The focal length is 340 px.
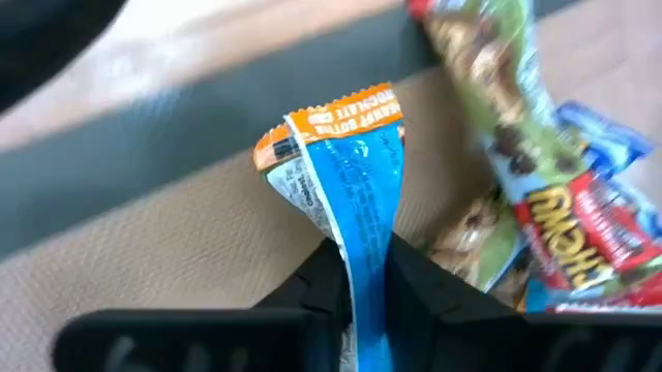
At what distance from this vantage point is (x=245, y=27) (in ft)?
0.350

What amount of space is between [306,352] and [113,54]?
0.332ft

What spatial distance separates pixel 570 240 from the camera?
10.0cm

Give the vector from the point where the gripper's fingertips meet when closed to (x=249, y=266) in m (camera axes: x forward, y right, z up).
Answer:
(0.007, -0.039, -0.008)

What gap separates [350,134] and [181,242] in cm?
6.6

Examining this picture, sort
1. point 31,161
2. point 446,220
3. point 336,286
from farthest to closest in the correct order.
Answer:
point 446,220 > point 31,161 > point 336,286

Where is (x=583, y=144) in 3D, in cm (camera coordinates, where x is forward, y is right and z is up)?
(12.2, 9.2, 1.7)

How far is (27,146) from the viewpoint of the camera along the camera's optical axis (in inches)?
3.57

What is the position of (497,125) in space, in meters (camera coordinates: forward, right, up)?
(0.106, 0.052, 0.020)

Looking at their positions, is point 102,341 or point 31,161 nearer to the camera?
point 102,341

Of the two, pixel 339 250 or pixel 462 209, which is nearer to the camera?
pixel 339 250

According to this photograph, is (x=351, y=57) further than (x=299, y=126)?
Yes

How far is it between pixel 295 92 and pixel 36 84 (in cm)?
7.2

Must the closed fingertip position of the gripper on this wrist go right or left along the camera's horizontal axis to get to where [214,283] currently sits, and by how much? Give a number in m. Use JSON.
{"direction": "left", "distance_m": 0.050}

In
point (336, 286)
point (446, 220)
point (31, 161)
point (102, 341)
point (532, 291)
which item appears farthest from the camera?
point (446, 220)

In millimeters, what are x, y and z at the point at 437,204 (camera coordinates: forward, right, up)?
(142, 44, -6)

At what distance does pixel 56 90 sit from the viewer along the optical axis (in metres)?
0.091

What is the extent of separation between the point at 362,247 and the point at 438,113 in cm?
7.8

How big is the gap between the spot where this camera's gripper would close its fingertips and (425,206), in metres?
0.044

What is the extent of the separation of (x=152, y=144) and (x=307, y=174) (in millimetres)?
52

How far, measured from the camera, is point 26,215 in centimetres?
9.3

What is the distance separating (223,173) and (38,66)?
0.056 meters

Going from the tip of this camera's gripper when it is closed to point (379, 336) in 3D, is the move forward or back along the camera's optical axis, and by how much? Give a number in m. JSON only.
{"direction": "back", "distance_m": 0.019}

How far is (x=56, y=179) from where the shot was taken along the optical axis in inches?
3.70

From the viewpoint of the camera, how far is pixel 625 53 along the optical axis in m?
0.174

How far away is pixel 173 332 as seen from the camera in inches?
1.37

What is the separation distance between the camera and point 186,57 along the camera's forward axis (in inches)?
4.01
